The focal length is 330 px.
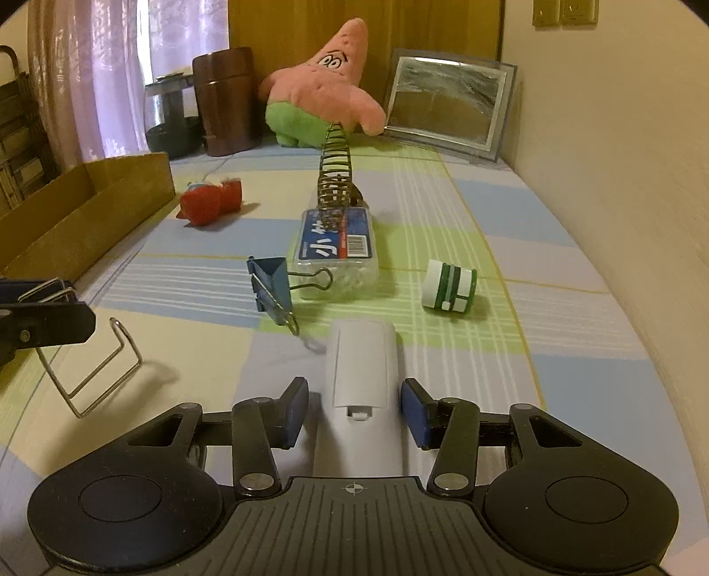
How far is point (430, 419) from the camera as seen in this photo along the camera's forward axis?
9.8 cm

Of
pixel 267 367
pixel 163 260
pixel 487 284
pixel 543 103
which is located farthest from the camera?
pixel 543 103

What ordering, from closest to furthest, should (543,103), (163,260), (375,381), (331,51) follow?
(375,381), (163,260), (543,103), (331,51)

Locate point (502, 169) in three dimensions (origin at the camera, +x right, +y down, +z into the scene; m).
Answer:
(0.232, -0.213, 0.445)

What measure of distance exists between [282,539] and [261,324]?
17.6 cm

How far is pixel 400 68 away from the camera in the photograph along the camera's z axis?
1.499ft

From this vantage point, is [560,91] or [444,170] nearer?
[560,91]

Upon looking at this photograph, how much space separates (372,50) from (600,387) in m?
0.599

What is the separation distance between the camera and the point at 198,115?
499 mm

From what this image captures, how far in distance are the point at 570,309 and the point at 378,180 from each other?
0.270 metres

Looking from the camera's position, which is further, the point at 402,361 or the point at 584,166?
the point at 584,166

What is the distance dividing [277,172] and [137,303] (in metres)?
0.273

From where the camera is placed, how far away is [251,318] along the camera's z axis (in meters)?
0.213

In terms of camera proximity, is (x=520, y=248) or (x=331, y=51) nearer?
(x=520, y=248)

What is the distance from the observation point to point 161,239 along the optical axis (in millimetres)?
297

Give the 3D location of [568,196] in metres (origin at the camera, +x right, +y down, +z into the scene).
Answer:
(0.249, -0.128, 0.310)

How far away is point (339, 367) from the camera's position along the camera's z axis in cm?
15.1

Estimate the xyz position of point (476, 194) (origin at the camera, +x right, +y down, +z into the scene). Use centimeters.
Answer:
(15.0, -13.6, 36.7)

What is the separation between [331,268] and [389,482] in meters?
0.166

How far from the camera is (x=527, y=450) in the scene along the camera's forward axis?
62 mm

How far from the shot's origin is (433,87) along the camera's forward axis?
1.457 ft

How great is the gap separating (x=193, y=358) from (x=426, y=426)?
0.492 feet

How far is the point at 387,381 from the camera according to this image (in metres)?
0.146
